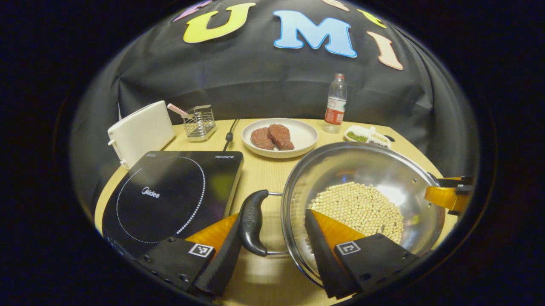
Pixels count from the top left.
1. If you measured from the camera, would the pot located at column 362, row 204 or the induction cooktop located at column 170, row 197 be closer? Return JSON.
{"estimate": "induction cooktop"}
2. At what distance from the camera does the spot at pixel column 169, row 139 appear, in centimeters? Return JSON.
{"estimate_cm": 39.6}
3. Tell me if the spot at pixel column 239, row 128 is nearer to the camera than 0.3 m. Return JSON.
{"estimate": false}
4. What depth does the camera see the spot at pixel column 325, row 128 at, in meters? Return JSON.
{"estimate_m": 0.447}
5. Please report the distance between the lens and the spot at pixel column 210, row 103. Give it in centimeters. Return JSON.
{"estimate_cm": 51.7}
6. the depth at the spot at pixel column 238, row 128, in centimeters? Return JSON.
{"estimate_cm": 48.2}
